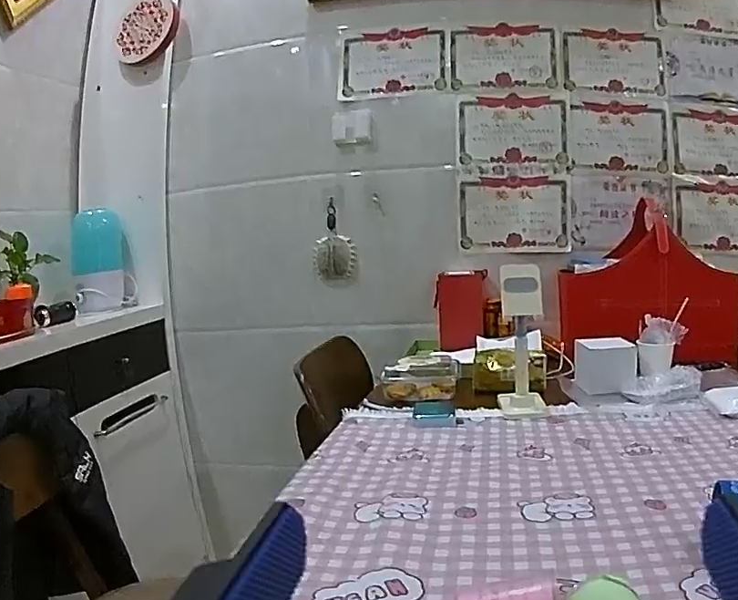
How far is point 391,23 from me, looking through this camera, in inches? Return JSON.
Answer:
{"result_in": 53.9}
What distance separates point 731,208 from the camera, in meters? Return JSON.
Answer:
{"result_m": 1.209}
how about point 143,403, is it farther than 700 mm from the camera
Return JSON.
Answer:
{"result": true}
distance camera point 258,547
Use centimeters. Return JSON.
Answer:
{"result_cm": 9.7}
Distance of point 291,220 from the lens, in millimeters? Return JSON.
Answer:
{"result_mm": 1477}
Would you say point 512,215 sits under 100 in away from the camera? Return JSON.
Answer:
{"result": true}
